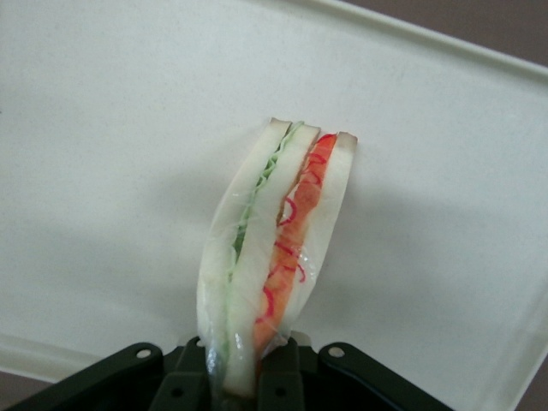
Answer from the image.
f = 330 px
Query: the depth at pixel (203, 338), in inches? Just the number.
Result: 4.4
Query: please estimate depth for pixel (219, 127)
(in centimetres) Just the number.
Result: 18.6
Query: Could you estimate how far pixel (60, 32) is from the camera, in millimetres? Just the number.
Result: 175
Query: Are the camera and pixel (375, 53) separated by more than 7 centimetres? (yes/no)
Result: yes
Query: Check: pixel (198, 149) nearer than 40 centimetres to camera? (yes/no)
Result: yes
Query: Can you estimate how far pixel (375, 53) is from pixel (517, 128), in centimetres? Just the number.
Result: 8.9
